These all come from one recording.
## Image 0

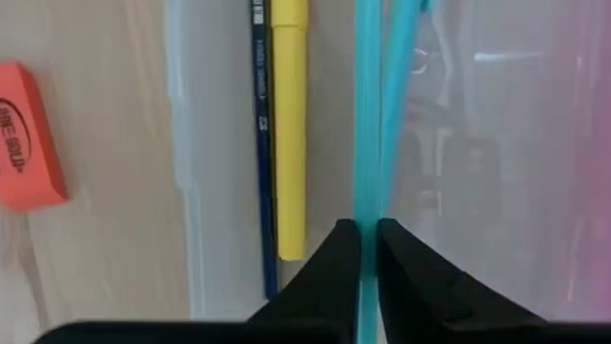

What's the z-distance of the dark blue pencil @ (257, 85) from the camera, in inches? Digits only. 5.4
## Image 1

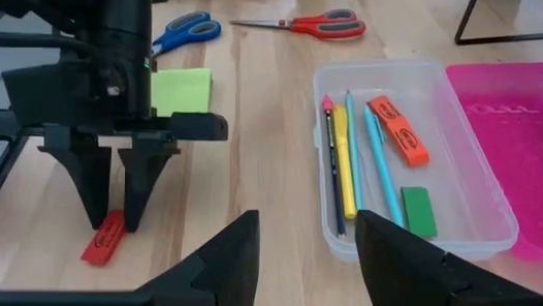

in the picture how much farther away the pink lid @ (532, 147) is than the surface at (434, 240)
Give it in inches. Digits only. 2.3
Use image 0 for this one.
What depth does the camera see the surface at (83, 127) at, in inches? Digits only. 5.9
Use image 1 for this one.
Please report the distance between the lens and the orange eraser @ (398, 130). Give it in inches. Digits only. 12.9
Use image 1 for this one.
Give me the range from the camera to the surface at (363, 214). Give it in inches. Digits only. 4.0
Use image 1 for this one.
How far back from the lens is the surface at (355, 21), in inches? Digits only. 18.5
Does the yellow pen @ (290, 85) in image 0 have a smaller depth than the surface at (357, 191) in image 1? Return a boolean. true
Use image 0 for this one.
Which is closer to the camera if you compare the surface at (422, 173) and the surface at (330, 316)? surface at (330, 316)
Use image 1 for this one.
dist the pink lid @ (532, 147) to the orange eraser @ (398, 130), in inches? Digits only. 5.1
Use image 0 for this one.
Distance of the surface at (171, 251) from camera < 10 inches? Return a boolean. true
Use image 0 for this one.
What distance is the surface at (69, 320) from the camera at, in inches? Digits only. 6.4
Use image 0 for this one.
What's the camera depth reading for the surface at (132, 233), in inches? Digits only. 6.1
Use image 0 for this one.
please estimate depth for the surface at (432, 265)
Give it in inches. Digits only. 3.0
